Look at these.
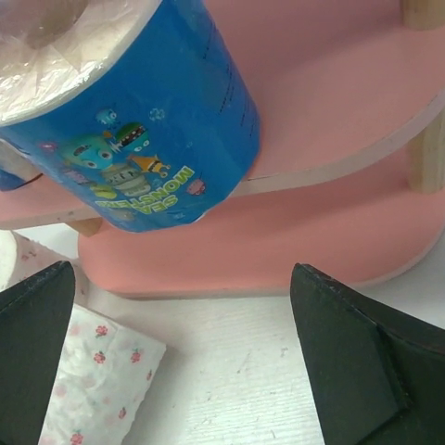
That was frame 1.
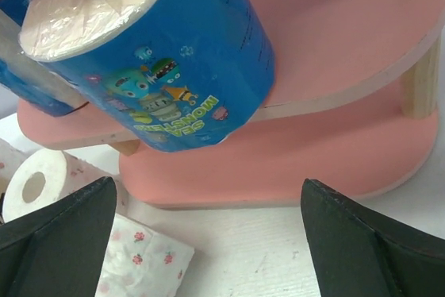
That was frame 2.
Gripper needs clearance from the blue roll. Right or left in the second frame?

Right.

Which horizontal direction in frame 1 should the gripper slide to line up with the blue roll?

Left.

